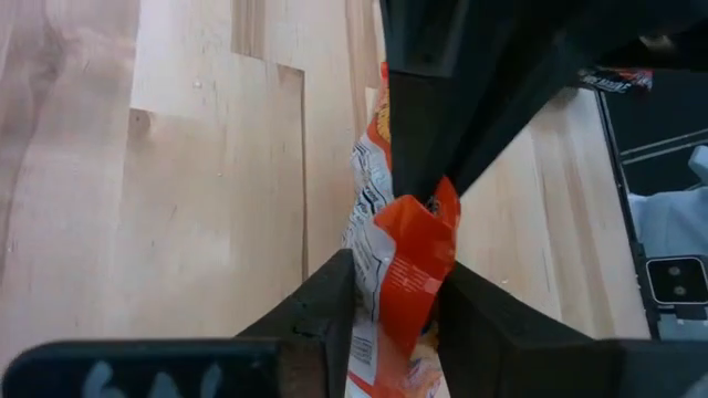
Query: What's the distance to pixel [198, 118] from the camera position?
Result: About 17.9 cm.
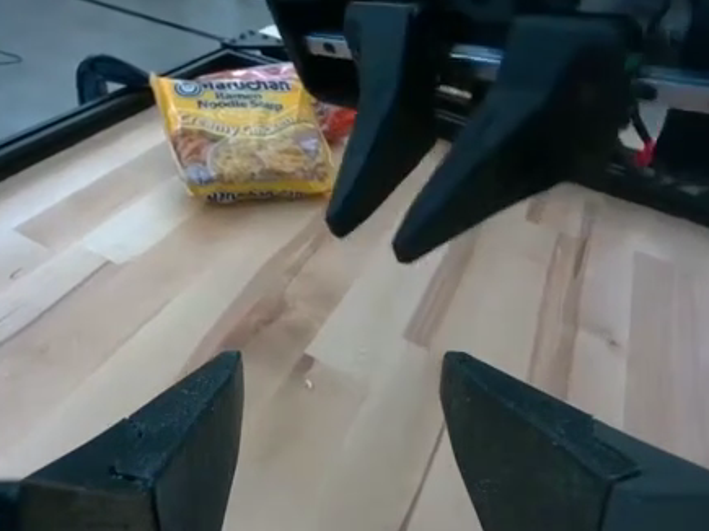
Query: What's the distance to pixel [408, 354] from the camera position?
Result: About 31.8 cm.
